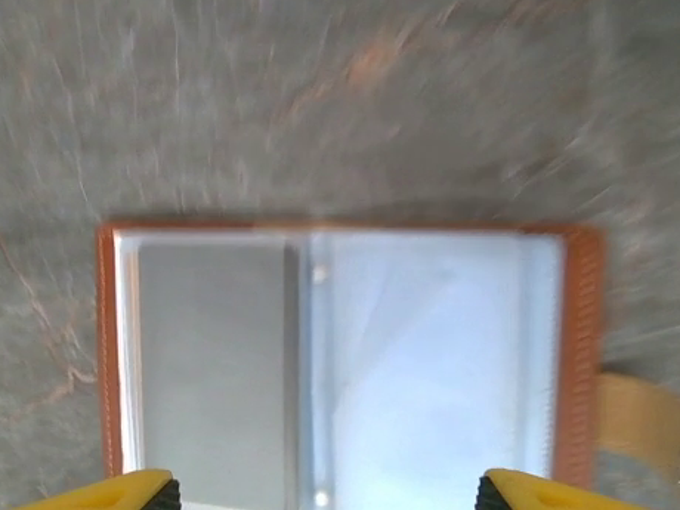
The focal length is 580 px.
Taking point [664, 379] as the reference, how far behind it is the grey credit card seen at [213, 379] in depth?
0.9 inches

What's the distance from my viewpoint to the card holder seen at [438, 388]?
6.5 inches

does point [649, 119] sit further than 3 inches away from the lens
yep

What depth does the camera see point [241, 500] at?
7.3 inches

Would you say point [346, 59] lies more than 10 inches from where the camera is?
nope

i need the depth for point [407, 373]
6.6 inches

